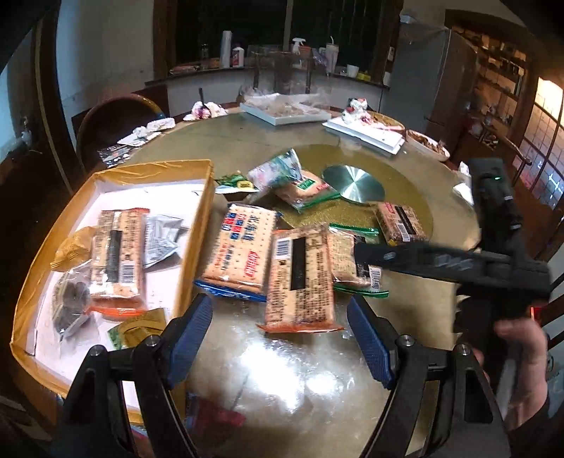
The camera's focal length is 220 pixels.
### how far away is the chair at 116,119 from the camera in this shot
100.4cm or so.

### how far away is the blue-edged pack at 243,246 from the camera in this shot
21.4cm or so.

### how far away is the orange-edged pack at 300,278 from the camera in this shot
18.4cm or so.

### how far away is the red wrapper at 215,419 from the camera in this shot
13.7cm or so.

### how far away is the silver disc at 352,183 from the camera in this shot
35.8cm or so.

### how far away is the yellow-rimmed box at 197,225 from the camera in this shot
20.8cm or so.

